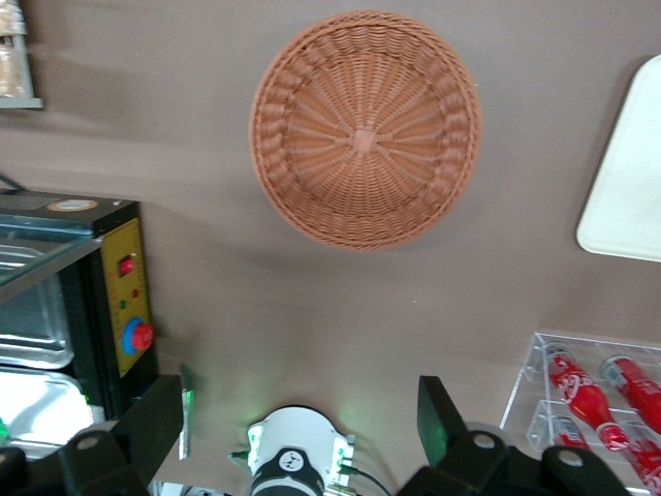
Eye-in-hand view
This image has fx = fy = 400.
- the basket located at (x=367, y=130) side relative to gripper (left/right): right
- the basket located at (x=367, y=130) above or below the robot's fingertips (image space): above
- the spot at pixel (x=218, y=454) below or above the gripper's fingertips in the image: below
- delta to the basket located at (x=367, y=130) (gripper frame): right: 0.061 m / up: 0.154 m / forward: 0.415 m
